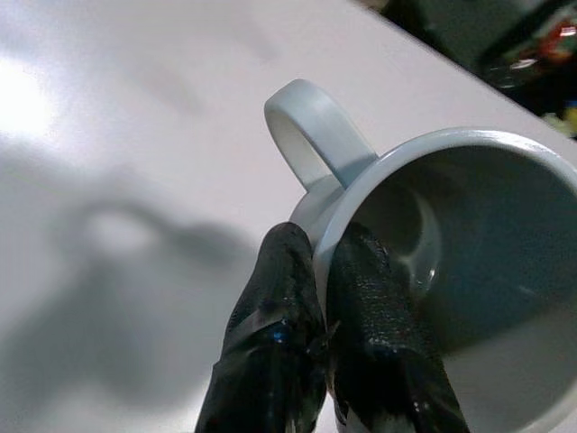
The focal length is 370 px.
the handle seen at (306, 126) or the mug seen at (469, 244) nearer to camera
The handle is in front.

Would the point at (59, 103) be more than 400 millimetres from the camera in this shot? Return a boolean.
False

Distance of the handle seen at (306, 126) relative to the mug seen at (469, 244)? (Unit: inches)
Roughly 3.4 inches in a straight line.

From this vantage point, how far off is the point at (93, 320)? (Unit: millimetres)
Looks like 186 millimetres.

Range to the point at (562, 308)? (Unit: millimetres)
Depth: 104 millimetres.

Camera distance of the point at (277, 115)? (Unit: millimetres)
Close to 102 millimetres.

